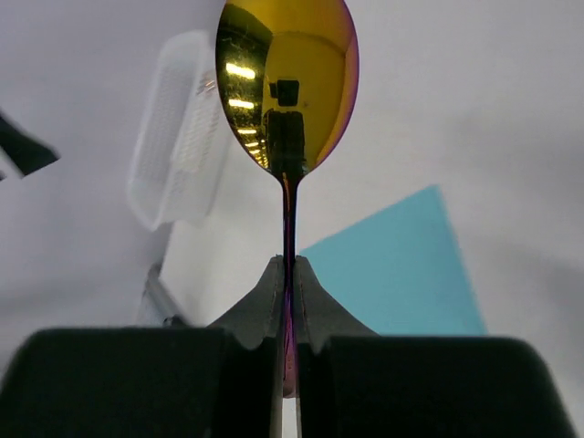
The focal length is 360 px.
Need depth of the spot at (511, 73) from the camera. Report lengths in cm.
about 31.2 centimeters
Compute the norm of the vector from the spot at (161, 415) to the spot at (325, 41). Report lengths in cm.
about 9.7 centimeters
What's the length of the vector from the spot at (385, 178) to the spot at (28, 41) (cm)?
about 65.6 centimeters
